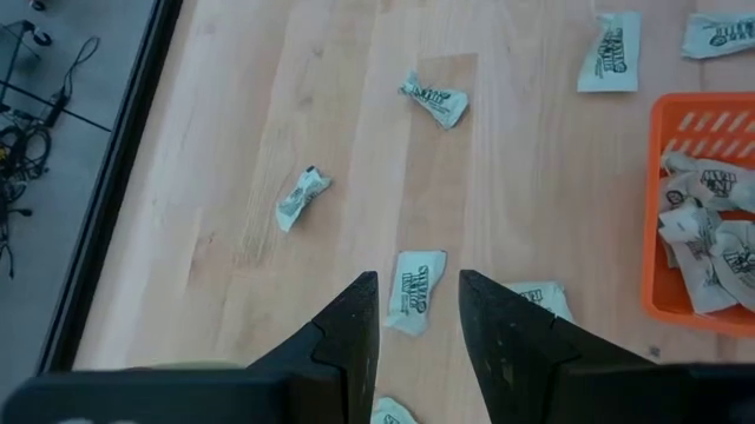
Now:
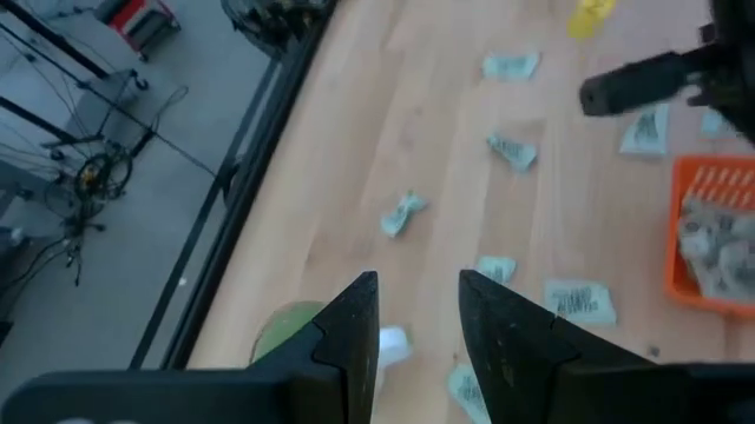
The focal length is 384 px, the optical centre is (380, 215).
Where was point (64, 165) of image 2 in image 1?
out of view
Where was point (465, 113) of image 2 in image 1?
[375, 51]
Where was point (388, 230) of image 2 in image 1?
[283, 222]
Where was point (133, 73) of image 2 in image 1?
[28, 26]
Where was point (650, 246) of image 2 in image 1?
[618, 224]
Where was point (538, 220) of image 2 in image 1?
[473, 196]
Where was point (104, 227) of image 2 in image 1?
[31, 212]
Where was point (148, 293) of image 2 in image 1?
hidden
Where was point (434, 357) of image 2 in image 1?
hidden
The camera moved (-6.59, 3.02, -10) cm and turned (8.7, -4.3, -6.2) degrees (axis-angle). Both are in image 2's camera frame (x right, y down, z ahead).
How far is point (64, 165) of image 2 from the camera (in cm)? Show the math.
Match in image 1: out of view, so can't triangulate
Depth by eye ≈ 254.1 cm
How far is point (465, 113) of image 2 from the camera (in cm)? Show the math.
Match in image 1: (375, 51)
Lens distortion: small
Without the rotation = (375, 51) rotated by (-8.7, 4.3, 6.2) degrees = (417, 118)
Disparity in x = 417 - 465 = -48 px
Pixels from centre = 417 - 380 = 37 px
Depth = (focal length × move right - pixels from centre × move ahead) / disparity = (384 × (-6.59) - 37 × (-10)) / (-48) = (-2530.56 - (-370)) / (-48) = -2160.56 / (-48) = 45.0 cm
